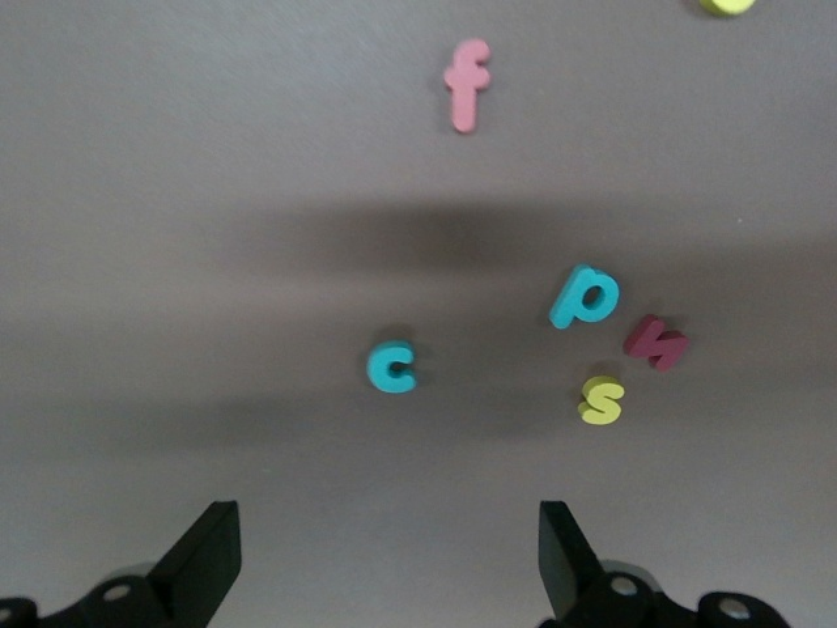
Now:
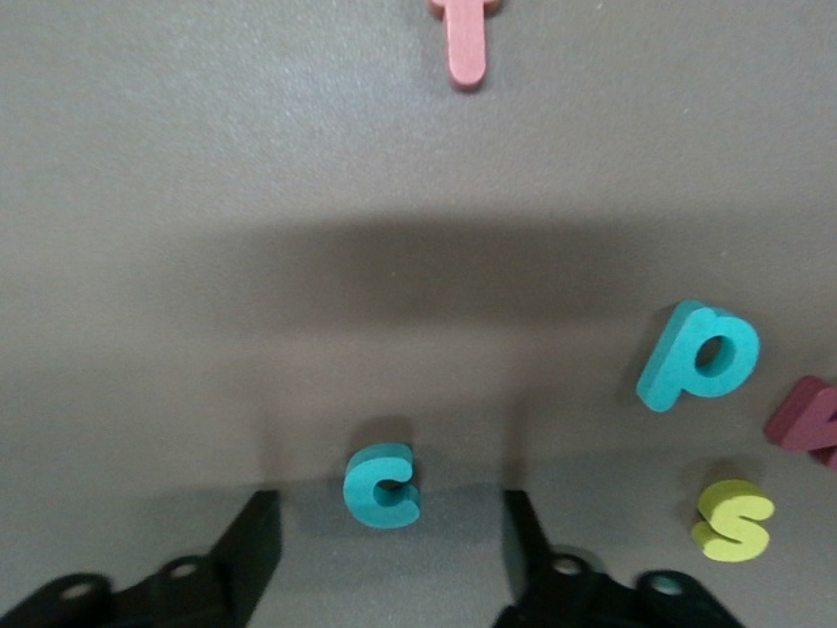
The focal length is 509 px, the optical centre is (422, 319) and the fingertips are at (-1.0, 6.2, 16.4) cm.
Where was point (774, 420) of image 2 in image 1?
[629, 339]
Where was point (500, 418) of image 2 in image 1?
[467, 329]
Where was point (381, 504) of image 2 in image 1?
[390, 376]
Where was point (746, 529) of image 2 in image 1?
[607, 404]
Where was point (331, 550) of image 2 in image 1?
[355, 406]
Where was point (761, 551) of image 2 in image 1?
[616, 418]
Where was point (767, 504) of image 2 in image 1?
[620, 389]
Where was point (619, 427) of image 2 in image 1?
[538, 337]
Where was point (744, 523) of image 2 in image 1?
[607, 401]
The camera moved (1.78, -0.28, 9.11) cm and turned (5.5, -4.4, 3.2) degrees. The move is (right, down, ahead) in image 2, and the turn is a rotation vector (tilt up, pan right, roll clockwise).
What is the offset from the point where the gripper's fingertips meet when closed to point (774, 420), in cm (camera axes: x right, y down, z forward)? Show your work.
Same point in image 1: (629, 339)
Lens distortion: small
Corrected for the turn = (629, 339) rotated by (-5.5, 4.4, -3.2) degrees = (680, 377)
Disparity in x = 680 - 774 = -94 px
Pixels from centre = 680 - 422 = 258 px
Depth = (focal length * move right - pixels from centre * move ahead) / disparity = (509 * 1.78 - 258 * 9.11) / (-94) = (906.02 - 2350.38) / (-94) = -1444.36 / (-94) = 15.4 cm
Right of the camera = (x - centre x) * depth / focal length = (774 - 422) * 15.4 / 509 = 10.6 cm
Down from the camera = (y - centre y) * depth / focal length = (420 - 319) * 15.4 / 509 = 3.1 cm
Offset = (right, down, depth) - fingertips = (10.6, 3.1, 15.4) - (-1.0, 6.2, 16.4) = (11.6, -3.1, -1.0) cm
Between the fingers? no
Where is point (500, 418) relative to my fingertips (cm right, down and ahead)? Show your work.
Same point in image 1: (467, 329)
Lens distortion: small
Corrected for the turn = (467, 329) rotated by (-5.5, 4.4, -3.2) degrees = (509, 375)
Disparity in y = 375 - 418 = -43 px
Pixels from centre = 375 - 319 = 56 px
Depth = (focal length * move down - pixels from centre * move ahead) / disparity = (509 * (-0.28) - 56 * 9.11) / (-43) = (-142.52 - 510.16) / (-43) = -652.68 / (-43) = 15.2 cm
Right of the camera = (x - centre x) * depth / focal length = (500 - 422) * 15.2 / 509 = 2.3 cm
Down from the camera = (y - centre y) * depth / focal length = (418 - 319) * 15.2 / 509 = 3.0 cm
Offset = (right, down, depth) - fingertips = (2.3, 3.0, 15.2) - (-1.0, 6.2, 16.4) = (3.3, -3.2, -1.2) cm
Between the fingers? no
